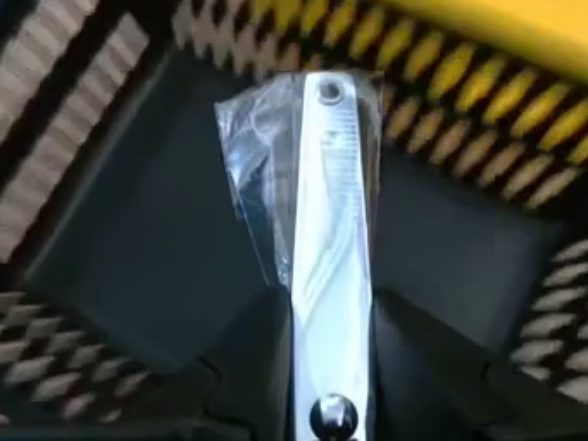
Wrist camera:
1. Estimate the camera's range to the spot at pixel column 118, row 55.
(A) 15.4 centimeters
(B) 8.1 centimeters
(A) 15.4 centimeters
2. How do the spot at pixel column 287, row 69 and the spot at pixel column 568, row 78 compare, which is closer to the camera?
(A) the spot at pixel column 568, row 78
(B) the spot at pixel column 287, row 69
(A) the spot at pixel column 568, row 78
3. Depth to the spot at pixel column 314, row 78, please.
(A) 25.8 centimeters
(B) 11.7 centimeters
(B) 11.7 centimeters
